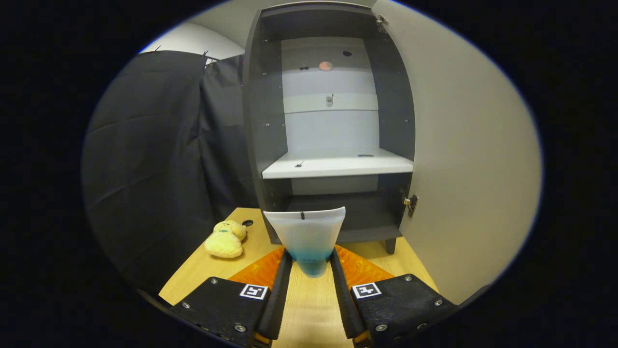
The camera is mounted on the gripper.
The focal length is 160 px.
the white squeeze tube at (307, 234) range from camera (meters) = 0.096
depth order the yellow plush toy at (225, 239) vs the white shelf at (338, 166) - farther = yellow plush toy
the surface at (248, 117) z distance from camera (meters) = 0.261
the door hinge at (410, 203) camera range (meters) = 0.296
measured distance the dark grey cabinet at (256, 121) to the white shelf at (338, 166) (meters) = 0.200
